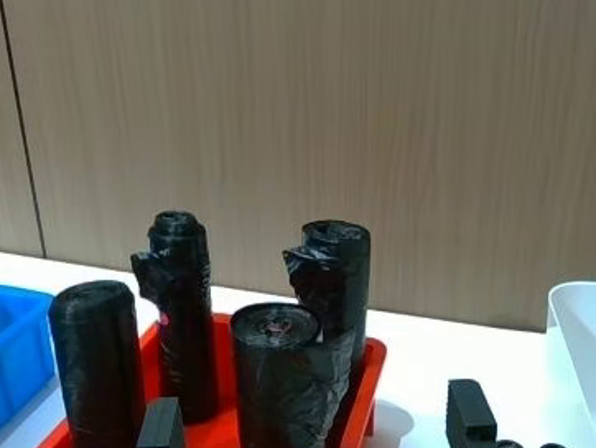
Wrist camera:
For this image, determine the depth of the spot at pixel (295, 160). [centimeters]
Close to 62.0 centimeters.
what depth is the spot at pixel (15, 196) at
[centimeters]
About 74.4 centimeters from the camera.
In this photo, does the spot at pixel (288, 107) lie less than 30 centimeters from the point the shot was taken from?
No.
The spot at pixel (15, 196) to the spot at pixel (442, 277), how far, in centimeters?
That's roughly 48.6 centimeters.
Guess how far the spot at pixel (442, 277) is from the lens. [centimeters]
Close to 62.0 centimeters.
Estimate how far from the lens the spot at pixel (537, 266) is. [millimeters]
That's 585 millimeters.
